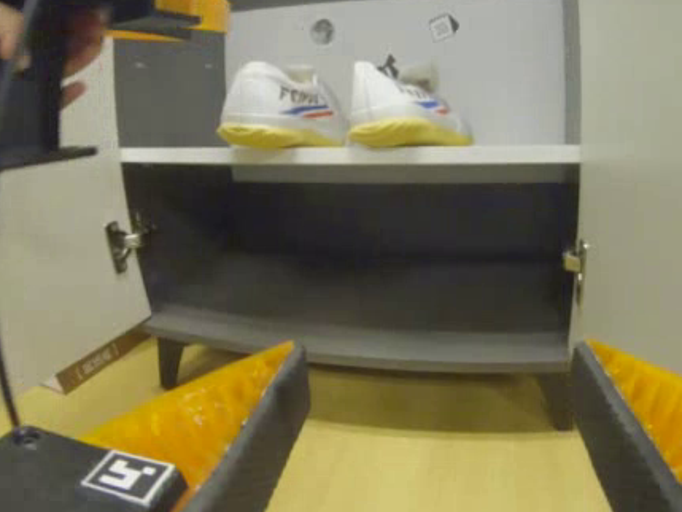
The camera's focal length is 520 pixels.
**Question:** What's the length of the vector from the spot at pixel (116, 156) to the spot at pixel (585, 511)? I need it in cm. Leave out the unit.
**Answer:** 58

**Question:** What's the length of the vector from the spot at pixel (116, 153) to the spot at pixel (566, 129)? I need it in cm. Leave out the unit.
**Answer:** 53

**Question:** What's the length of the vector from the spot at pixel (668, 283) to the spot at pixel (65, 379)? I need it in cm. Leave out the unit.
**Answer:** 64

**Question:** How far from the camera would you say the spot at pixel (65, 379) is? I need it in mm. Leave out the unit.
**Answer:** 561

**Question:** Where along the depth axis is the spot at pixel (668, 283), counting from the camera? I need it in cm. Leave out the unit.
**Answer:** 18

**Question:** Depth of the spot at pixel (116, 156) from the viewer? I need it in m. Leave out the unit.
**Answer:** 0.49

